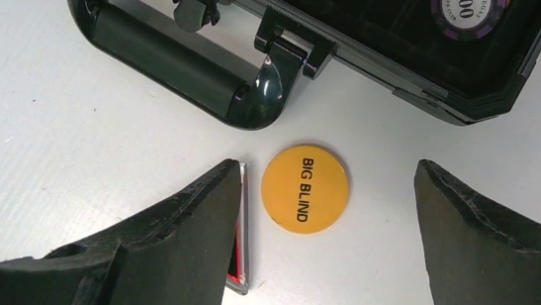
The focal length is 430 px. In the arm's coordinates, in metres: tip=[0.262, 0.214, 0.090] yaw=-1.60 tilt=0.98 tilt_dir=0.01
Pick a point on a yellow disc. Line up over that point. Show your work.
Yellow disc: pixel (304, 178)
Going straight down, the gripper lands at: (338, 162)
Gap right in the image ~ -0.019 m
Gap up in the image ~ -0.009 m
Image right, in the arm's axes = (cos(yaw), sin(yaw)) = (cos(-1.60), sin(-1.60)) = (-0.029, -1.000)
Image up, in the arm's axes = (-sin(yaw), cos(yaw)) = (1.000, -0.029)
Move = gap right * image right + gap up * image up = -0.019 * (-0.029, -1.000) + (-0.009) * (1.000, -0.029) = (-0.008, 0.019) m
New position = tip + move = (0.262, 0.214) + (-0.008, 0.019) = (0.254, 0.233) m
Distance to move = sqrt((-0.008)**2 + 0.019**2) = 0.021 m
Lined up before the move (within 0.02 m)? 0.021 >= 0.02, so no
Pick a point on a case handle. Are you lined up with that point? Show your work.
Case handle: pixel (246, 104)
Going straight down, the gripper lands at: (338, 162)
Gap right in the image ~ -0.047 m
Gap up in the image ~ 0.030 m
Image right, in the arm's axes = (cos(yaw), sin(yaw)) = (cos(-1.60), sin(-1.60)) = (-0.029, -1.000)
Image up, in the arm's axes = (-sin(yaw), cos(yaw)) = (1.000, -0.029)
Move = gap right * image right + gap up * image up = -0.047 * (-0.029, -1.000) + 0.030 * (1.000, -0.029) = (0.031, 0.046) m
New position = tip + move = (0.262, 0.214) + (0.031, 0.046) = (0.293, 0.260) m
Distance to move = sqrt(0.031**2 + 0.046**2) = 0.055 m
Lined up (within 0.02 m)? 0.055 >= 0.02, so no
